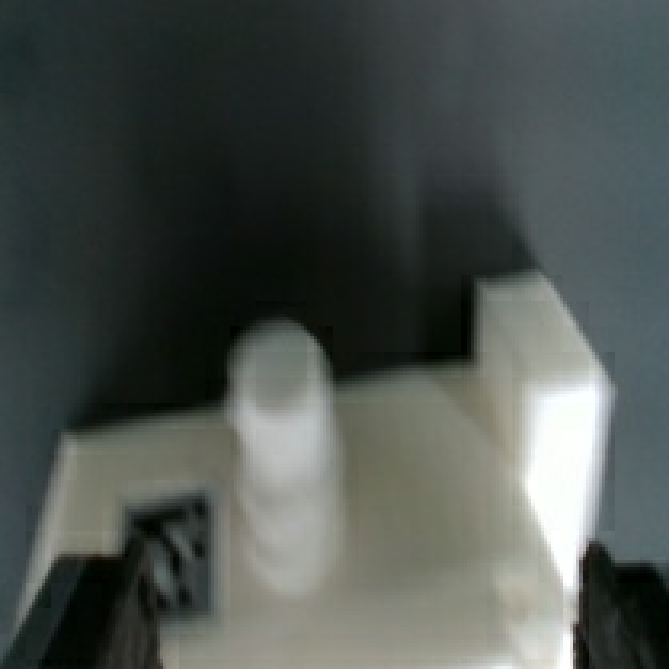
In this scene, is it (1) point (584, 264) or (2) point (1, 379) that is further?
(1) point (584, 264)

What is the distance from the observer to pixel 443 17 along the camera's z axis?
13.4 centimetres

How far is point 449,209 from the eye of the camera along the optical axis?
150mm

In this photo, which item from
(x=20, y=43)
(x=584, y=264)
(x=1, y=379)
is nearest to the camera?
(x=20, y=43)

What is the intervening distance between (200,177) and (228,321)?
2.6 centimetres

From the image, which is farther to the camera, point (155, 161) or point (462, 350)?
point (462, 350)

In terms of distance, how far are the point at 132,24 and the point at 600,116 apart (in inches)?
5.14

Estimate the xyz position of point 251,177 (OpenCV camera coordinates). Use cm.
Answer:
(-2.3, -2.4, 13.7)

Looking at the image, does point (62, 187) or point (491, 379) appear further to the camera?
point (491, 379)

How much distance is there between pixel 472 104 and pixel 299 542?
8.3 centimetres

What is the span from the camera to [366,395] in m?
0.159

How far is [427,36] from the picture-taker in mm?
134

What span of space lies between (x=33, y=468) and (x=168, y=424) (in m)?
0.040

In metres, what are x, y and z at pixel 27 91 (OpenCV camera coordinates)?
(-0.074, -0.033, 0.122)

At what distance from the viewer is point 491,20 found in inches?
5.36

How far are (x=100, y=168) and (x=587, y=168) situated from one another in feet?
0.457

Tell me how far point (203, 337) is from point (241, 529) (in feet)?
0.114

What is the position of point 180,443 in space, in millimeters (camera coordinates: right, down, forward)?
(-45, 18, 149)

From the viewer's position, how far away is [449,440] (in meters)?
0.148

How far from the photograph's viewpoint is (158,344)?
147 mm

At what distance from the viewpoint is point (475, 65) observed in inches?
5.48

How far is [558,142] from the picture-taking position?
150 millimetres

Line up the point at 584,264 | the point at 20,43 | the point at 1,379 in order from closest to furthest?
1. the point at 20,43
2. the point at 1,379
3. the point at 584,264
